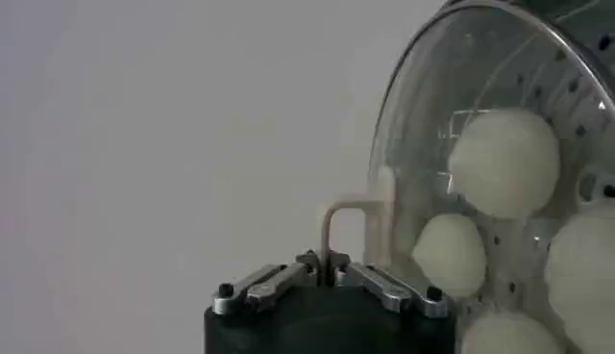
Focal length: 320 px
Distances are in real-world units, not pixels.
**Report the point-to-point distance between the spot at pixel [185, 250] and the spot at pixel [18, 330].**
30.2 cm.

**Find the real distance, not the image one, between the spot at pixel [56, 287] and the spot at pixel [248, 31].**
49.9 cm.

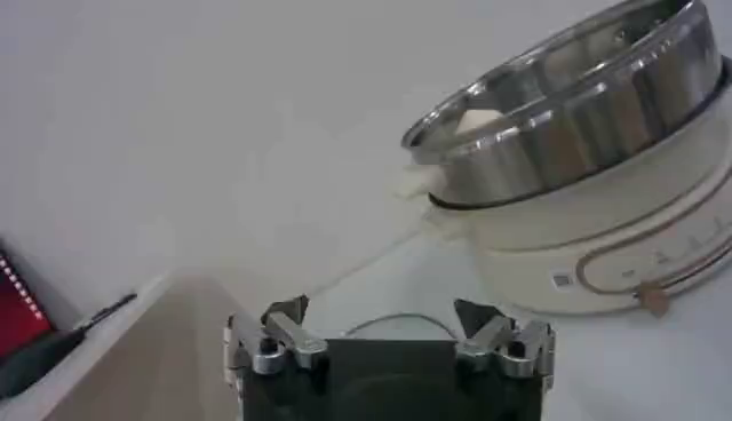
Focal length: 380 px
**Report the point-to-point distance between the spot at pixel [143, 300] and the spot at pixel [167, 143].**
27.7 cm.

**Find the real distance, not the image one, between the spot at pixel [660, 240] and the spot at pixel [450, 330].**
24.1 cm.

